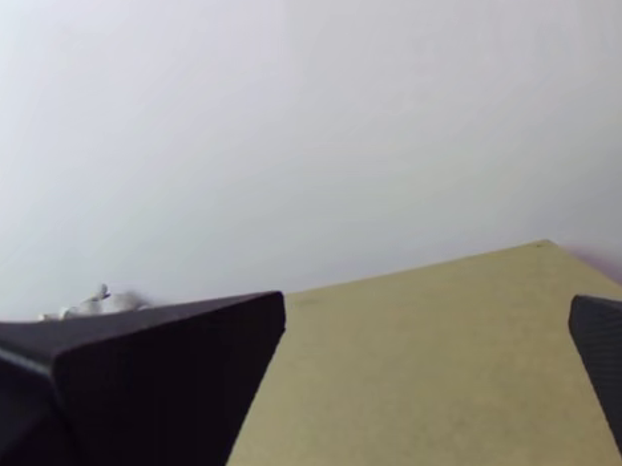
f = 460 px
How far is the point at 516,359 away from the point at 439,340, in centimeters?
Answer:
7.7
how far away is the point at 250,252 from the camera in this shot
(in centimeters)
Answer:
61.0
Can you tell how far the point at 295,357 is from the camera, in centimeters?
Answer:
41.8
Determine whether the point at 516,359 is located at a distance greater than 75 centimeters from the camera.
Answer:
No.
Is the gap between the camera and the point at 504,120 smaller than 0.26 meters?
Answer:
No.
